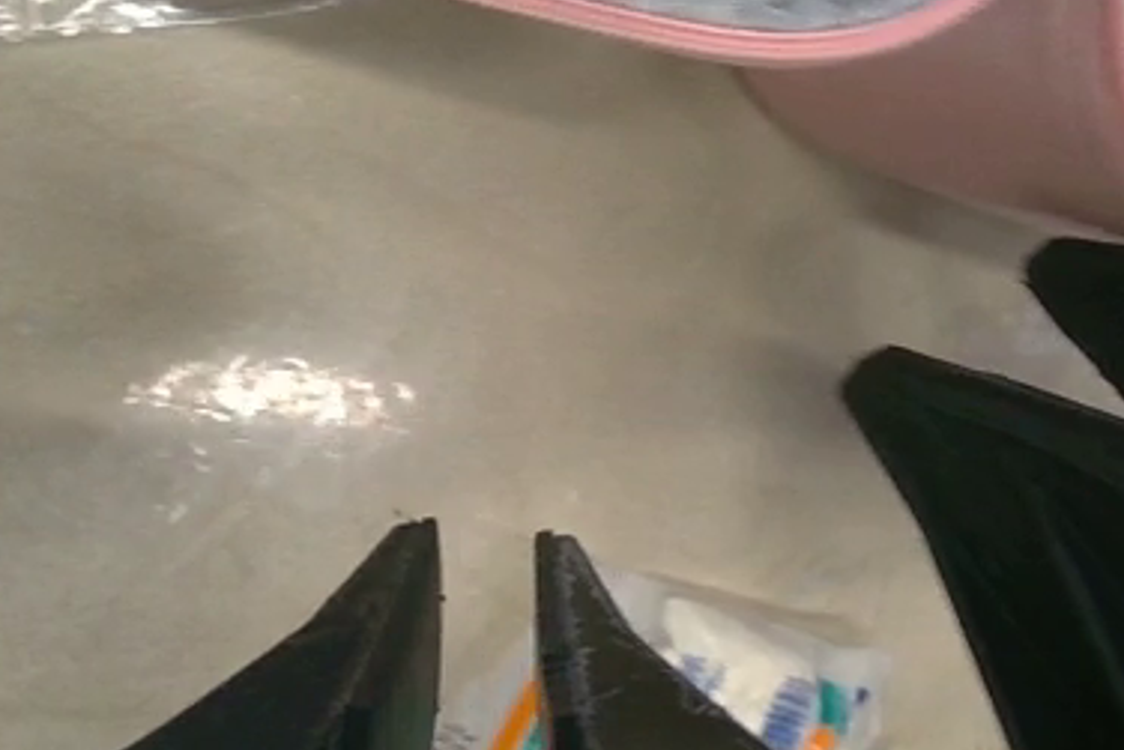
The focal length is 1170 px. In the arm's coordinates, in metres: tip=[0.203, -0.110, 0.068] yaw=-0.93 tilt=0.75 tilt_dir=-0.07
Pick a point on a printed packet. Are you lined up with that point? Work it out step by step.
Printed packet: at (805, 691)
Where the gripper would land if lowered straight down: (312, 409)
Gap right in the image: about 0.114 m
Gap up in the image: about -0.088 m
Image right, in the arm's axes = (cos(yaw), sin(yaw)) = (cos(-0.93), sin(-0.93)) = (0.598, -0.802)
Image up, in the arm's axes = (-sin(yaw), cos(yaw)) = (0.802, 0.598)
Move = gap right * image right + gap up * image up = 0.114 * (0.598, -0.802) + (-0.088) * (0.802, 0.598) = (-0.002, -0.144) m
Goal = tip + move = (0.203, -0.110) + (-0.002, -0.144) = (0.201, -0.254) m
Length of the move = sqrt((-0.002)^2 + (-0.144)^2) = 0.144 m
Lined up (within 0.02 m)? 0.144 >= 0.02, so no
